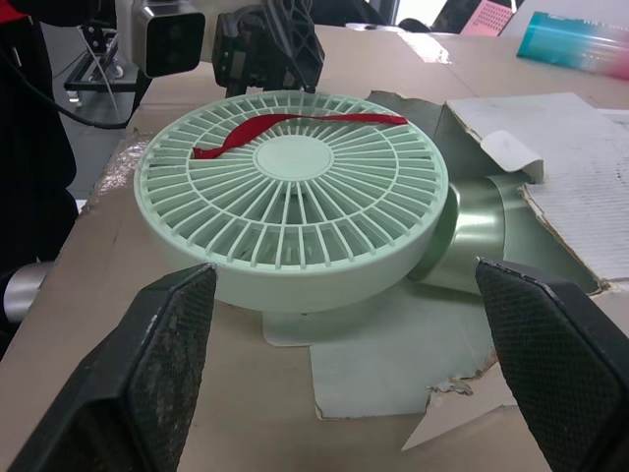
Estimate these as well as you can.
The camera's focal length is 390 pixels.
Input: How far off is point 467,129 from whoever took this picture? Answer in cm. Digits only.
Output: 19
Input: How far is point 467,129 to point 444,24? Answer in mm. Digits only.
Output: 993
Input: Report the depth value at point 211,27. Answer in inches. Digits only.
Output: 10
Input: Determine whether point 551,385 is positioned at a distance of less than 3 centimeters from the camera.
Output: No.
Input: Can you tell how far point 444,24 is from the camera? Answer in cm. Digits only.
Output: 100
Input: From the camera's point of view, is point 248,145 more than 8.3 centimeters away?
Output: Yes.
